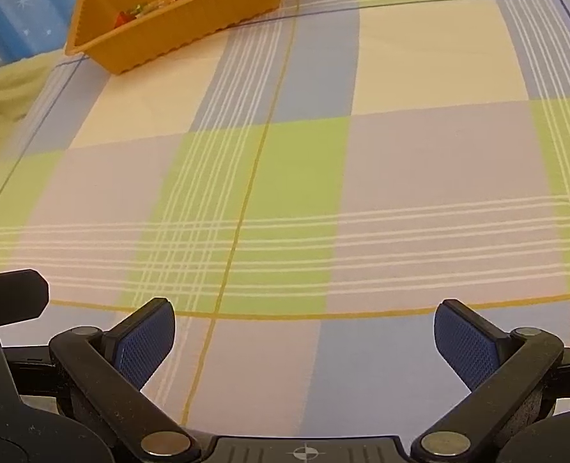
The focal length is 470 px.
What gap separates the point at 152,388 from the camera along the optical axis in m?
0.289

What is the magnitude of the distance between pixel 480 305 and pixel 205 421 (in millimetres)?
176

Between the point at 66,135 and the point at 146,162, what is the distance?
0.144 m

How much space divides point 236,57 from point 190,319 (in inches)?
11.63

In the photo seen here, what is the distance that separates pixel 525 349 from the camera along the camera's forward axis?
84 mm

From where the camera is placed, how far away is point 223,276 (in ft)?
1.069

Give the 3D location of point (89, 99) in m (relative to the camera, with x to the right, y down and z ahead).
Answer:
(-0.234, -0.153, 0.520)

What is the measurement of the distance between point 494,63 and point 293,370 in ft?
1.011

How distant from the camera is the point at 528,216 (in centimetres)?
28.6

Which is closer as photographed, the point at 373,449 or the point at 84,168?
the point at 373,449

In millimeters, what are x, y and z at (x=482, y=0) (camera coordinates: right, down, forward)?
(209, -243, 435)

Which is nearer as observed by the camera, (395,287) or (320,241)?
(395,287)

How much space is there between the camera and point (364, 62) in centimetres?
42.1

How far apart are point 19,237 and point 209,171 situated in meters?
0.204

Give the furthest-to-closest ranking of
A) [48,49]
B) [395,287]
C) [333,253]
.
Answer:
1. [48,49]
2. [333,253]
3. [395,287]

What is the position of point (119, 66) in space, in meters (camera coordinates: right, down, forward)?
(-0.196, -0.189, 0.514)

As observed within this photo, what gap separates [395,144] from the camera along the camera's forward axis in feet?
1.155

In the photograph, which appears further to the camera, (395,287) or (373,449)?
(395,287)

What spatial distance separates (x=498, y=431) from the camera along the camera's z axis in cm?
6.2

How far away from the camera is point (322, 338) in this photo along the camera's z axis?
0.282 m

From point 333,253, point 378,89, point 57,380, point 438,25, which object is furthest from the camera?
point 438,25

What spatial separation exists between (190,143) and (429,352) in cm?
27.3

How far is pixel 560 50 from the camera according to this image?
36.4 cm
